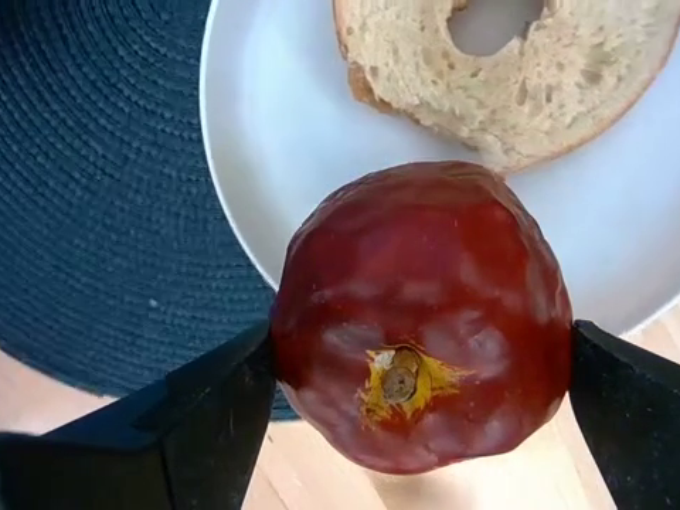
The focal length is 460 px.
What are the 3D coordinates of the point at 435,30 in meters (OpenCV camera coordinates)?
(0.030, -0.069, 0.140)

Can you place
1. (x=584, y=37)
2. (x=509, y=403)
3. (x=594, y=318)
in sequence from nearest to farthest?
(x=509, y=403), (x=584, y=37), (x=594, y=318)

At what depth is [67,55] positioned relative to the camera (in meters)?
0.184

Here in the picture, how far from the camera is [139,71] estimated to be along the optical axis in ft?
0.594

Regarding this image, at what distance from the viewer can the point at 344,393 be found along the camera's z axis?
0.090 metres

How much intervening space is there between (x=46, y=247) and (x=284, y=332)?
0.536 ft

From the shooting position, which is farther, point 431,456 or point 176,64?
point 176,64

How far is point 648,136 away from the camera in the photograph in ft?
0.491

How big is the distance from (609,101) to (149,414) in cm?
14.3

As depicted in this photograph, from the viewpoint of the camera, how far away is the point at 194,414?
0.224 ft

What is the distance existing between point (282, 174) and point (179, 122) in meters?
0.048

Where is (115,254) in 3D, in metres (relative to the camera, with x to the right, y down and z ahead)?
(-0.097, 0.000, 0.206)

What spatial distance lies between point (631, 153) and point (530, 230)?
0.293 ft

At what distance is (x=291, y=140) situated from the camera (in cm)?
17.1

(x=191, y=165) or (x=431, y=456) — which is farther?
(x=191, y=165)

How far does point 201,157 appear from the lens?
0.187 m

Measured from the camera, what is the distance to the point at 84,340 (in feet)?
0.723

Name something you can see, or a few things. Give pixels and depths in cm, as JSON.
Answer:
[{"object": "toasted round", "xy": [526, 71], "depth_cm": 13.6}, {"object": "red apple", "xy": [421, 312], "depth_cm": 8.3}]
